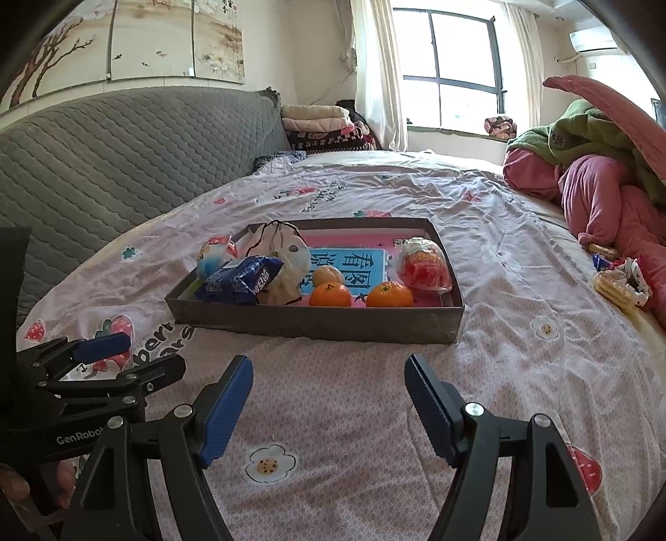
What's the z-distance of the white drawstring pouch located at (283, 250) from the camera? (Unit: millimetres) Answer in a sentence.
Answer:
The white drawstring pouch located at (283, 250) has a depth from the camera of 260 millimetres.
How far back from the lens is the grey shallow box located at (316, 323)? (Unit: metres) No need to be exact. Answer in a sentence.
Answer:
Measured from the camera, the grey shallow box located at (316, 323) is 0.21 metres away.
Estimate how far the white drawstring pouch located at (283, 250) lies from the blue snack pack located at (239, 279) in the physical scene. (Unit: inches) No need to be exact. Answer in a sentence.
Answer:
The distance of the blue snack pack located at (239, 279) from the white drawstring pouch located at (283, 250) is about 3 inches.
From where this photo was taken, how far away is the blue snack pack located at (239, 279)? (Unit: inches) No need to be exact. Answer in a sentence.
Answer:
The distance from the camera to the blue snack pack located at (239, 279) is 8 inches.
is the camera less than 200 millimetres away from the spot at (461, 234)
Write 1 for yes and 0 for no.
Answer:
0
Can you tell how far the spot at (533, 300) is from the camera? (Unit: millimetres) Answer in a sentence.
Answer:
The spot at (533, 300) sits 220 millimetres from the camera.
